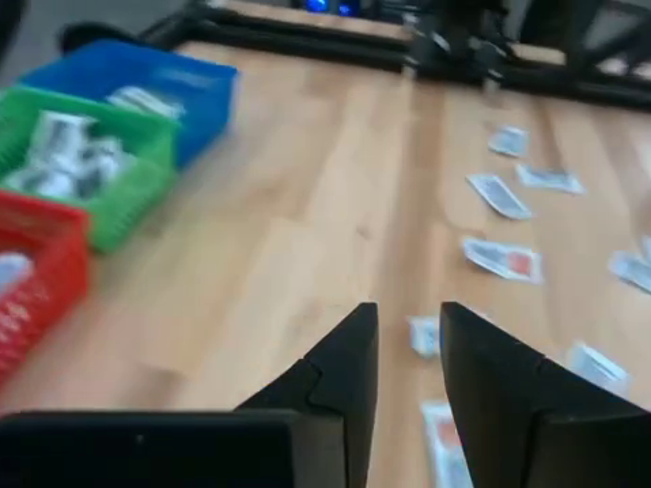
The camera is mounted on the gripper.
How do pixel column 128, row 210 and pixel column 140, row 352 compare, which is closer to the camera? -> pixel column 140, row 352
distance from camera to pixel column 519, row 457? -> approximately 0.061 metres
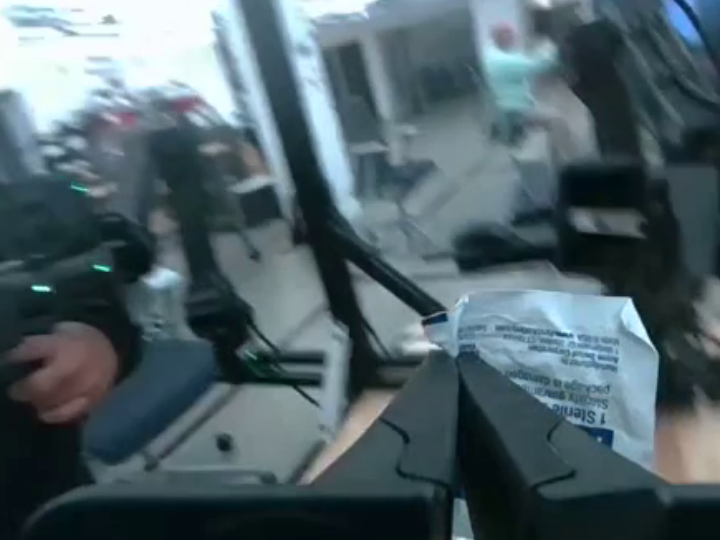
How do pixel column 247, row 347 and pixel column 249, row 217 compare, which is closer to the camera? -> pixel column 247, row 347
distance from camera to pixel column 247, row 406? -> approximately 2.361 metres
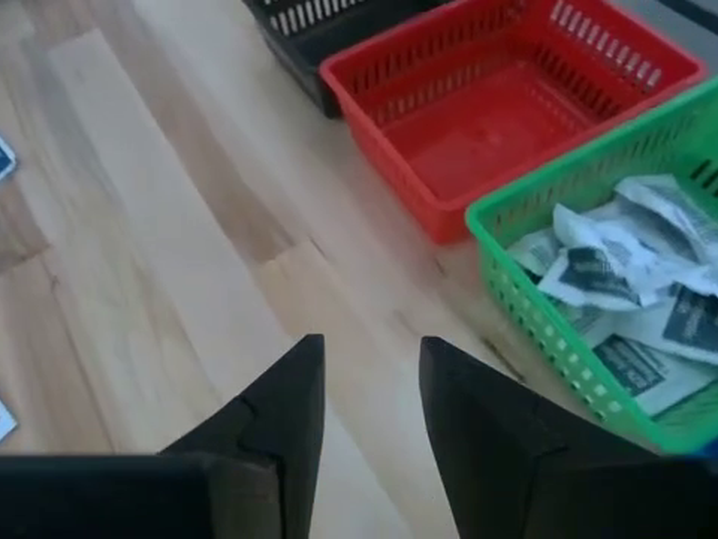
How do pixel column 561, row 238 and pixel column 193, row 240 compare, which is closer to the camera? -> pixel column 561, row 238
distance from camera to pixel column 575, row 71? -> approximately 0.291 metres
